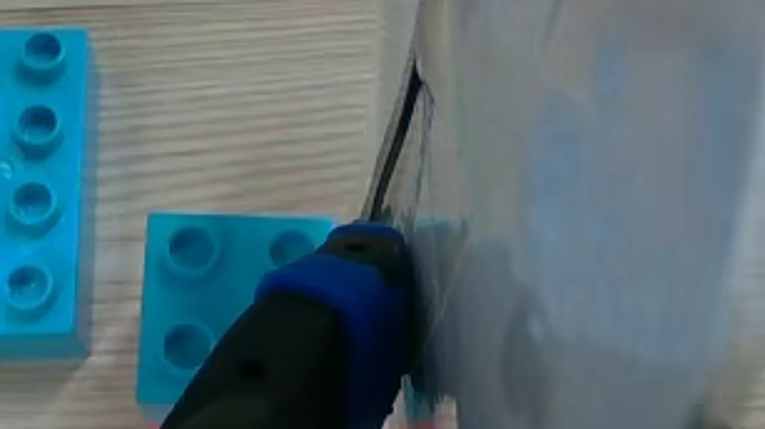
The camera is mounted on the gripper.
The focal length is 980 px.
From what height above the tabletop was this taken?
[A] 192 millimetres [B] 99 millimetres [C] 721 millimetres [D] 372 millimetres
[A] 192 millimetres
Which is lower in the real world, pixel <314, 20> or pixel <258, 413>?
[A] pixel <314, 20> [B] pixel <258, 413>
[A] pixel <314, 20>
